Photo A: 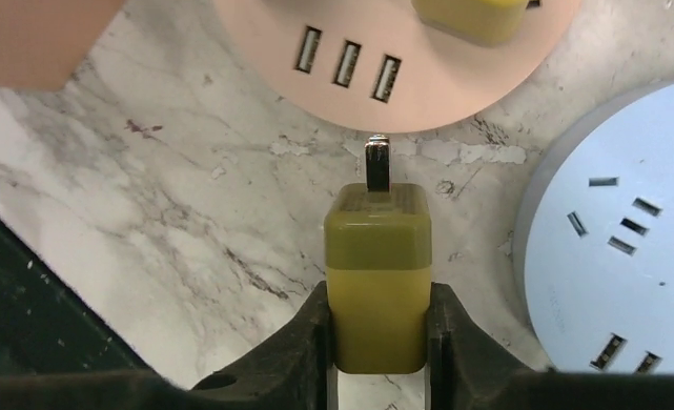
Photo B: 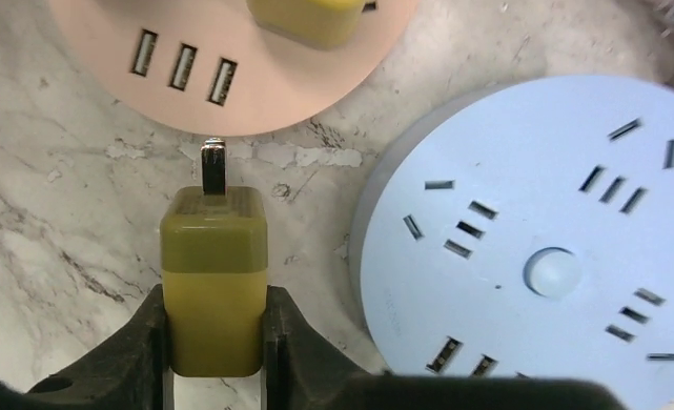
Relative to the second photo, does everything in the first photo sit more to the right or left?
right
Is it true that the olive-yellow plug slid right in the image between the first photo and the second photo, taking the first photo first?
no
